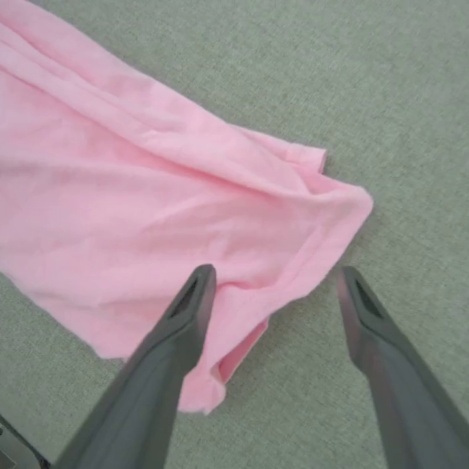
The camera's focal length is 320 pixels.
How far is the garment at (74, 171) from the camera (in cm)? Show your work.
Real size ≈ 14.0 cm
Opposite edges: (6, 275), (140, 73)
Size in the image = √((140 − 6)² + (275 − 73)²) = 242 px
Depth = focal length × real size ÷ size in the image = 320 × 14.0 ÷ 242 = 18.5 cm
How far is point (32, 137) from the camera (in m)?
0.184
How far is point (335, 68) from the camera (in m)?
0.223
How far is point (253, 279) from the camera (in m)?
0.168
